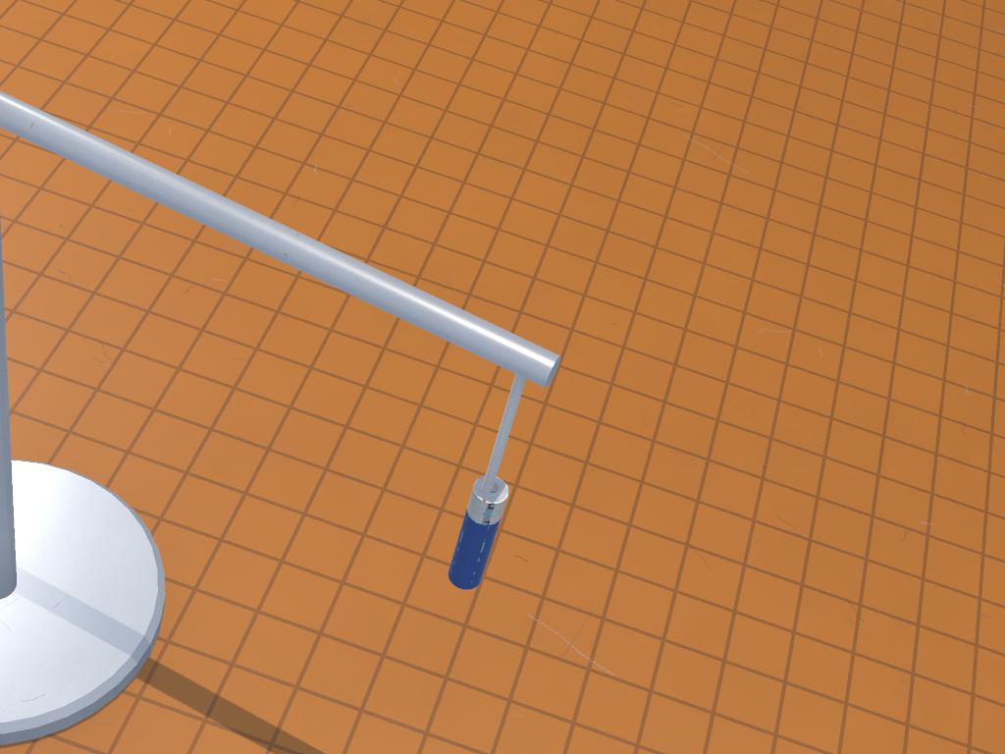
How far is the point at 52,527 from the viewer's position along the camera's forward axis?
64.8 cm

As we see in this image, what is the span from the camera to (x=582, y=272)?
0.837 meters

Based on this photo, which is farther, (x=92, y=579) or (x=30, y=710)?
(x=92, y=579)

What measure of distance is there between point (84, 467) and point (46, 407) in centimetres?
3.8

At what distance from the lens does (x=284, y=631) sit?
0.653m

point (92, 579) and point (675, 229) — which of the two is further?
point (675, 229)

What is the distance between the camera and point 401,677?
0.649 meters

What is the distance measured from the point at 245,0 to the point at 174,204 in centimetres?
53.9

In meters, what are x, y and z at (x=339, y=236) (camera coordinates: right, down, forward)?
(-0.084, -0.073, 0.819)

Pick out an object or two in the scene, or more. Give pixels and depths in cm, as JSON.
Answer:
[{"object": "battery", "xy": [477, 534], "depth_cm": 46.8}]

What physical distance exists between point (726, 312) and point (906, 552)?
6.43 inches

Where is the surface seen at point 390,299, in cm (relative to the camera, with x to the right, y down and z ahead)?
(-3.0, -2.0, 42.3)

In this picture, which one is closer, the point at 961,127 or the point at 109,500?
the point at 109,500

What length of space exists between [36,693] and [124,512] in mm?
90

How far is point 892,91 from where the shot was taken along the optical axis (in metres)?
1.010

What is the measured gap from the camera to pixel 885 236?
35.76 inches

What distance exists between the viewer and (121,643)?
0.618 meters

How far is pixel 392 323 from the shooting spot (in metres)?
0.784
